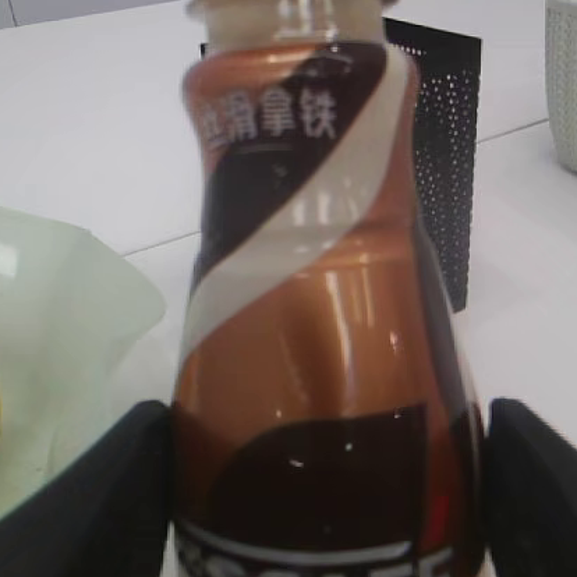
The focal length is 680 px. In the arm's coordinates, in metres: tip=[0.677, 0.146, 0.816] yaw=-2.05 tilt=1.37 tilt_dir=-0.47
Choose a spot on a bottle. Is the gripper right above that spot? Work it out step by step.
Bottle: at (329, 427)
Spot straight below the gripper: (329, 452)
Error right in the picture ≈ 0.000 m
Error up in the picture ≈ -0.018 m, ignoring height (the point only appears above the landing spot because of the viewpoint)
Picture right, in the arm's axes = (cos(yaw), sin(yaw)) = (cos(-2.05), sin(-2.05)) = (-0.461, -0.887)
Picture up, in the arm's axes = (-sin(yaw), cos(yaw)) = (0.887, -0.461)
Move = error right × picture right + error up × picture up = 0.000 × (-0.461, -0.887) + (-0.018) × (0.887, -0.461) = (-0.016, 0.008) m
Target = tip + move = (0.677, 0.146) + (-0.016, 0.008) = (0.661, 0.154) m
Length of the move = √((-0.016)² + 0.008²) = 0.018 m
Lined up (within 0.02 m)? 0.018 < 0.02, so yes
